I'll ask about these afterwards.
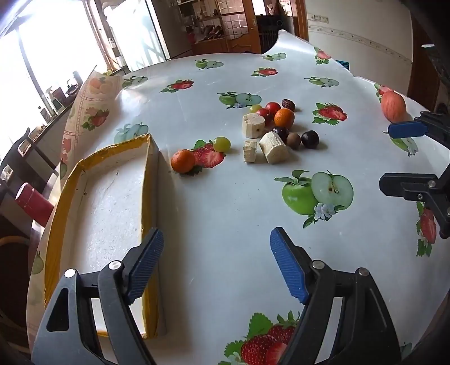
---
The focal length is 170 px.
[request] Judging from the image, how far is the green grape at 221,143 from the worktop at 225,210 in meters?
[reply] 0.106
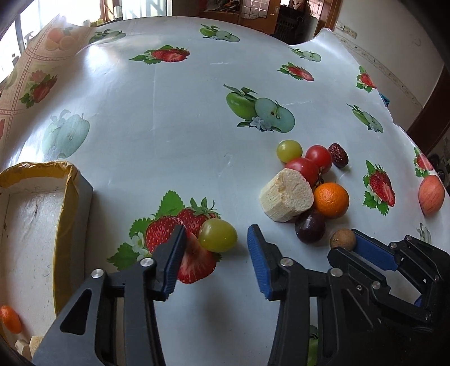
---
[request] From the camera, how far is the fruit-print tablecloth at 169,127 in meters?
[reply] 0.162
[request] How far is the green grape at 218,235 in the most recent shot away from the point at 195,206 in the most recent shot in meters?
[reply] 0.036
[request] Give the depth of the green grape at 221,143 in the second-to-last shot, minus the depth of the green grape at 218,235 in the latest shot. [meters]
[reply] 0.140
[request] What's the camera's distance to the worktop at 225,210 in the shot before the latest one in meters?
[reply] 0.195
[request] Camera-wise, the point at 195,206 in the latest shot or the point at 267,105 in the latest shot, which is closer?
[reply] point at 195,206 in the latest shot
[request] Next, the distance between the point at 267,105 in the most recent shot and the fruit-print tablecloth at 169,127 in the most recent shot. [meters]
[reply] 0.127
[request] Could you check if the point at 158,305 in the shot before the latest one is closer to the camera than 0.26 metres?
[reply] yes
